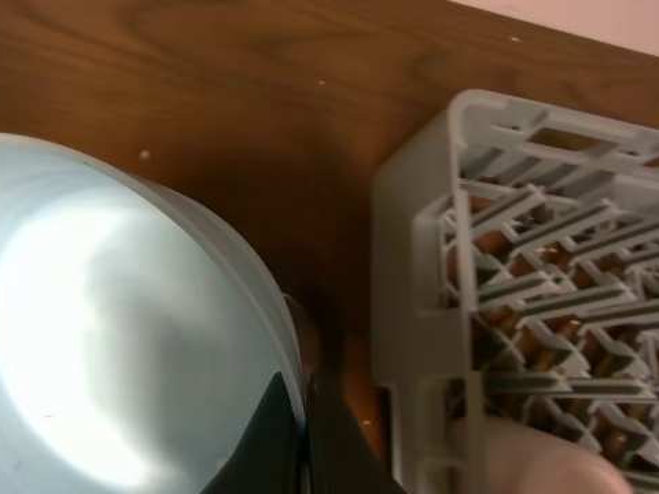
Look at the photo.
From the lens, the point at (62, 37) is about 309 millimetres away.
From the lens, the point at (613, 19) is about 467 millimetres away.
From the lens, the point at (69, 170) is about 103 millimetres away.
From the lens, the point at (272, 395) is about 79 millimetres away.
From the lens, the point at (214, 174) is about 313 millimetres away.
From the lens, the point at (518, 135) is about 302 millimetres away.
